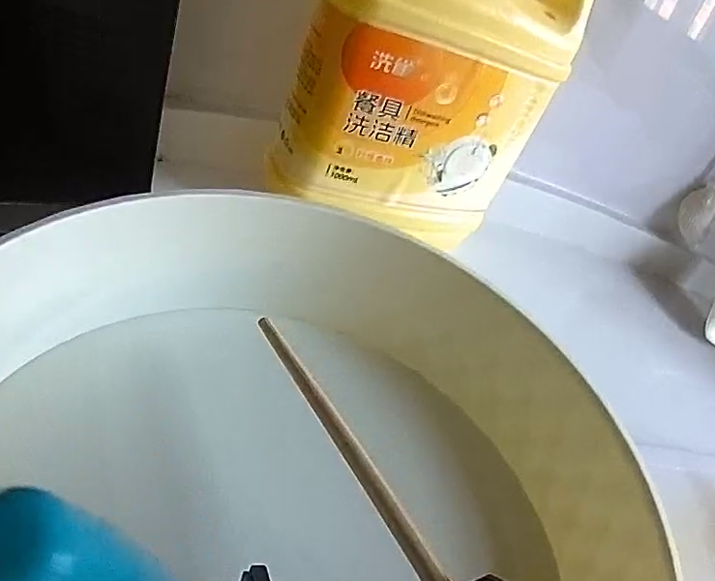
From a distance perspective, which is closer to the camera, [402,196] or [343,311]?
[343,311]

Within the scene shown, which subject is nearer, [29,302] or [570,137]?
[29,302]

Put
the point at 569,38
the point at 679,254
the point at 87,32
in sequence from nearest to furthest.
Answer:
the point at 87,32
the point at 569,38
the point at 679,254

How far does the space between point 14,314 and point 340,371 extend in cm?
13.5

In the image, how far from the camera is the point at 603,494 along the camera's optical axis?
22.1 centimetres

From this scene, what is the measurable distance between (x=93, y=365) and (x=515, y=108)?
247 mm

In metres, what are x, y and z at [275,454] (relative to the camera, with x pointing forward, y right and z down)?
(0.211, -0.030, 0.060)

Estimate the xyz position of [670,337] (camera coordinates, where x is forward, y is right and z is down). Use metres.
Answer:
(0.470, 0.278, 0.022)

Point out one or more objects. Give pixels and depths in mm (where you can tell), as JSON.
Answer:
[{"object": "single wooden chopstick", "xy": [346, 446], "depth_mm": 218}, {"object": "blue handle", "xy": [66, 572]}, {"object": "yellow dish soap bottle", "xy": [425, 77], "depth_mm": 276}]

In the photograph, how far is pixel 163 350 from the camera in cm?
22.4

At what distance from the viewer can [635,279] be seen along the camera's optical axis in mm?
513

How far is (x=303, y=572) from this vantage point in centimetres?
18.4

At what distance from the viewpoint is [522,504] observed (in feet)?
0.806

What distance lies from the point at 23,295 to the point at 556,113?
1.242 feet

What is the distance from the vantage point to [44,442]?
0.584 ft

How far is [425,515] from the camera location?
221 mm

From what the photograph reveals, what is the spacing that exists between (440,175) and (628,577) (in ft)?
0.715

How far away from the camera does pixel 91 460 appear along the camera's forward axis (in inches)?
7.12
